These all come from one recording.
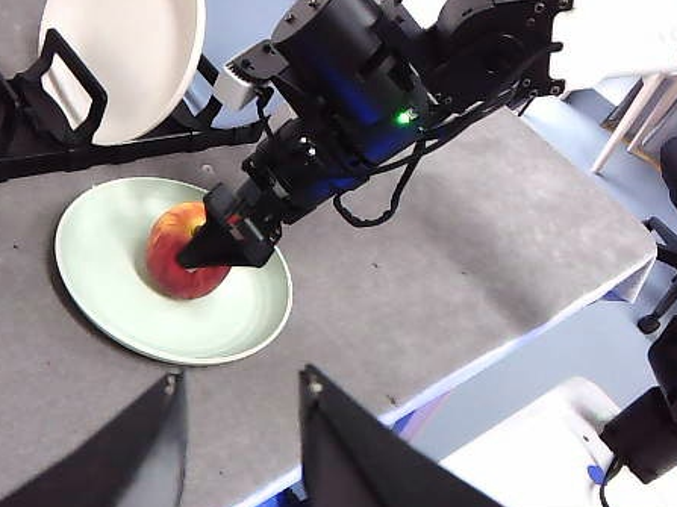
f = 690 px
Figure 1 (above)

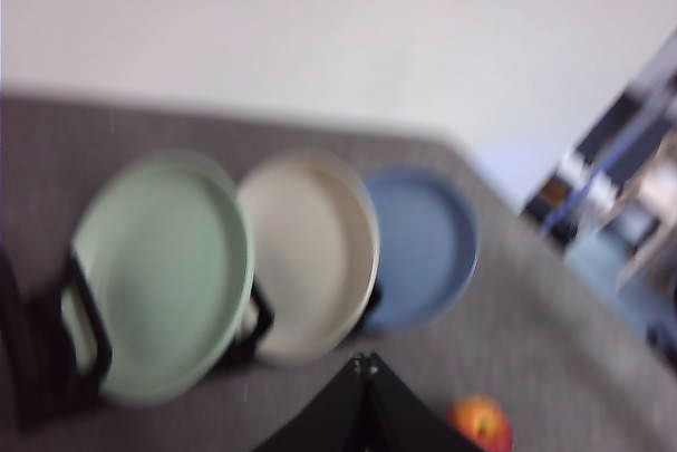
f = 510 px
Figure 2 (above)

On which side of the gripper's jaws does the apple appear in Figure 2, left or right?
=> right
